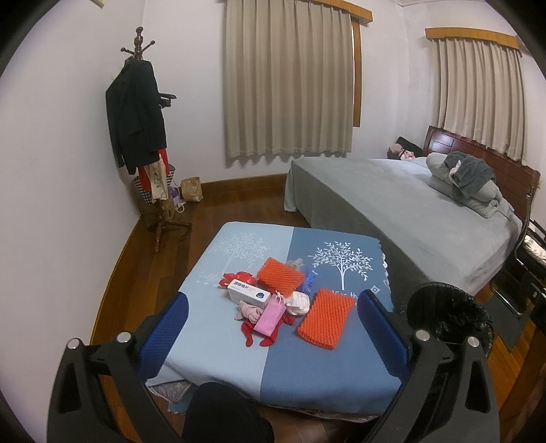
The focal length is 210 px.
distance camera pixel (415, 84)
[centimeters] 201.1 cm
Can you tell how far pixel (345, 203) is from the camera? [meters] 1.197 m
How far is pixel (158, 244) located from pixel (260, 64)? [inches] 78.7 in
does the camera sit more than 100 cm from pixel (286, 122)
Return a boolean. True
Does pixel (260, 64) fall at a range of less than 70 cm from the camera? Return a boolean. False
